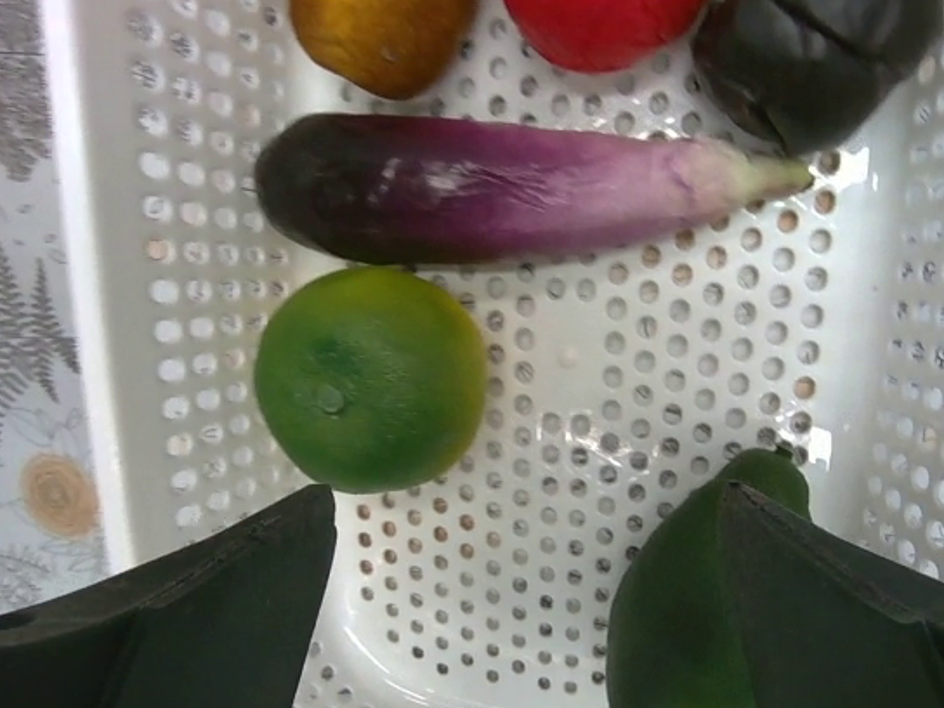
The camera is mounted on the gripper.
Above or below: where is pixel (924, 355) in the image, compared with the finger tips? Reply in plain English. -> In the image, pixel (924, 355) is above the finger tips.
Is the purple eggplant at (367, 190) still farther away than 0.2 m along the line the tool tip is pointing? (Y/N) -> N
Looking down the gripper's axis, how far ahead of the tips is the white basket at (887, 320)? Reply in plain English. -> Something like 0.077 m.
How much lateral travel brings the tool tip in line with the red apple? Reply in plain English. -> My estimate is 0.014 m right.
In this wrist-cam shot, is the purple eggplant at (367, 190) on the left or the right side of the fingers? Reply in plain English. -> Left, I think.
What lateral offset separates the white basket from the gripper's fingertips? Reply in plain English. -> My estimate is 0.112 m right.
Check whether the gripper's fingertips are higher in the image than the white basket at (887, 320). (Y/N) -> N.
